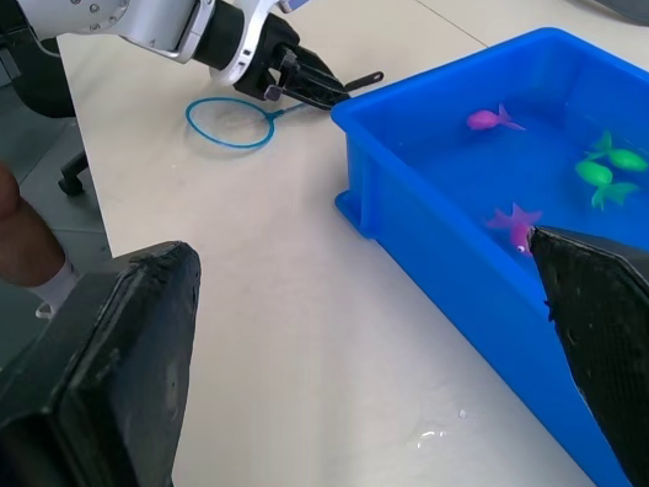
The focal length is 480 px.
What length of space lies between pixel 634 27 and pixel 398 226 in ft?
1.407

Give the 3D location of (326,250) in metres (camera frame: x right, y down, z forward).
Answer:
(0.001, 0.004, 0.318)

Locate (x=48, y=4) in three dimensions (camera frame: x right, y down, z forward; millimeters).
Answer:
(-161, -139, 273)

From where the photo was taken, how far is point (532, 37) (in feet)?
1.076

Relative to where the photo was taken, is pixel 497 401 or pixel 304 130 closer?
pixel 497 401

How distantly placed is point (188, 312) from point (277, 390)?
0.605 feet

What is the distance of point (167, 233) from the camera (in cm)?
33.2

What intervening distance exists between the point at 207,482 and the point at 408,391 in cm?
10.9

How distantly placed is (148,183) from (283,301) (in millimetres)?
150

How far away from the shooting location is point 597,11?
531mm

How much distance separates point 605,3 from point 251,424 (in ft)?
1.849

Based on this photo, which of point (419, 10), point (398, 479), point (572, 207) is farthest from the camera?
point (419, 10)

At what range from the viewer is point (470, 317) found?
0.860 ft

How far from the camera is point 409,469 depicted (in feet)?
0.767

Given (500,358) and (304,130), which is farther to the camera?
(304,130)

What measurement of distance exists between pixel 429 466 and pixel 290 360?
8.8cm

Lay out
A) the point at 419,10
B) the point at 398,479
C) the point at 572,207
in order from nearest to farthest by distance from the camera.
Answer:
the point at 398,479 < the point at 572,207 < the point at 419,10

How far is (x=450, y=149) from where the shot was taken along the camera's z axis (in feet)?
1.137

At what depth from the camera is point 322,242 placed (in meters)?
0.322

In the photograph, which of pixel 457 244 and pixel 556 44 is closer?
pixel 457 244

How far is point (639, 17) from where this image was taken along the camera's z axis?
50.0 cm

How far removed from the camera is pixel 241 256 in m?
0.317

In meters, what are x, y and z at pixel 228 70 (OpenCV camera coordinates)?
(-0.073, -0.130, 0.357)
